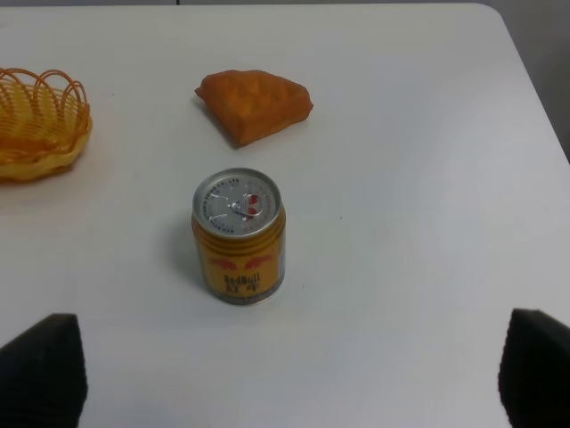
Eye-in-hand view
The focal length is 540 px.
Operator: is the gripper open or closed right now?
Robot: it's open, with its two dark fingers far apart at the bottom corners.
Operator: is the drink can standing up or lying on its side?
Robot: standing upright
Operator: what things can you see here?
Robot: there's a gold red bull can, a brownish-orange angular piece, a yellow woven basket and two dark gripper fingers on or over a white surface.
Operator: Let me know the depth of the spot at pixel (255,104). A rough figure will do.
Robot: 497 mm
